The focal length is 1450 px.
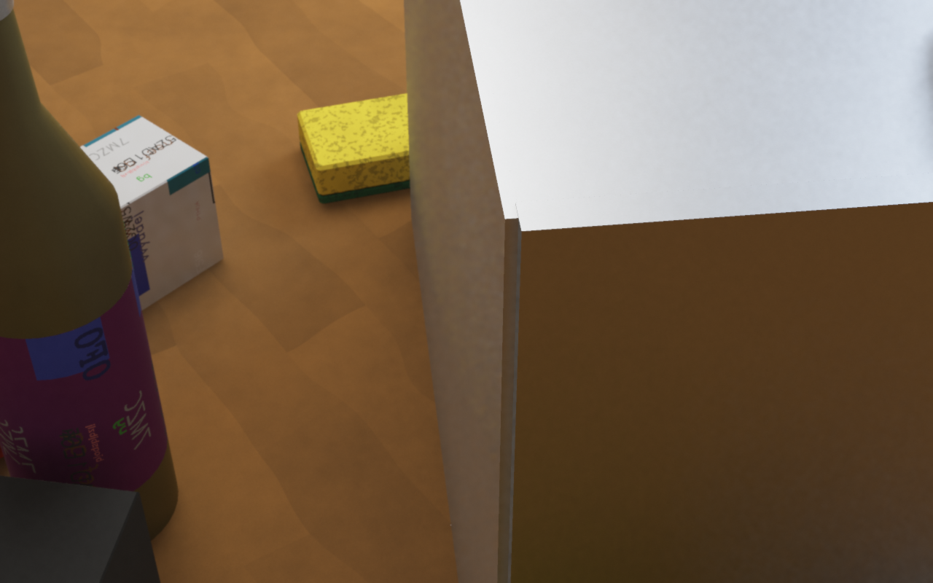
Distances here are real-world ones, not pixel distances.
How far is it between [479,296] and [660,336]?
0.264 ft

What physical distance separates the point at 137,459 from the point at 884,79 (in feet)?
1.30

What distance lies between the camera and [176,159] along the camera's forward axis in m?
0.81

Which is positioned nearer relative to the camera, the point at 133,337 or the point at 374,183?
the point at 133,337

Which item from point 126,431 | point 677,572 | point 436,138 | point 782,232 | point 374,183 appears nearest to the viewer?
point 782,232

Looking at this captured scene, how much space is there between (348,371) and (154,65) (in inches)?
13.44

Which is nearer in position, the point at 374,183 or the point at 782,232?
the point at 782,232

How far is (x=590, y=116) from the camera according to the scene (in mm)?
410

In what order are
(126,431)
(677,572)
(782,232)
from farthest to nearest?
(126,431) → (677,572) → (782,232)

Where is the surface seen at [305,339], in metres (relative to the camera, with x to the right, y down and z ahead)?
(-0.091, 0.027, 0.816)

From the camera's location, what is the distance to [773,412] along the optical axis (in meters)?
0.43

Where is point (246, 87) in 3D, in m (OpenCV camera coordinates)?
(-0.153, -0.141, 1.003)

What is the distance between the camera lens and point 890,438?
1.452 ft

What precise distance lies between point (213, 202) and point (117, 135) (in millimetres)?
66

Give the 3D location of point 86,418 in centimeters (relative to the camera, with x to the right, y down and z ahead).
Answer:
(-16.7, 5.6, 63.8)

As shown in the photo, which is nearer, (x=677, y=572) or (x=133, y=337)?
(x=677, y=572)

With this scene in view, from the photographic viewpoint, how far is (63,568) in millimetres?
585

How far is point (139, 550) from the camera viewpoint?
62.3 cm

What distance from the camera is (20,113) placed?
21.97 inches

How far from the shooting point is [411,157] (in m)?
0.84

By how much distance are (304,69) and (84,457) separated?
43.8 centimetres

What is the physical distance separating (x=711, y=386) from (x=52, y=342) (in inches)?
12.05

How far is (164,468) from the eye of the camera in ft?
2.30
